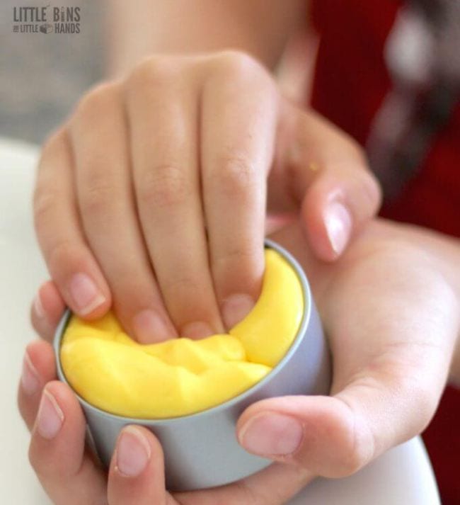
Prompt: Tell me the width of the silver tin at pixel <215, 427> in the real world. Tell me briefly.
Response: Around 5.8 centimetres, I'd say.

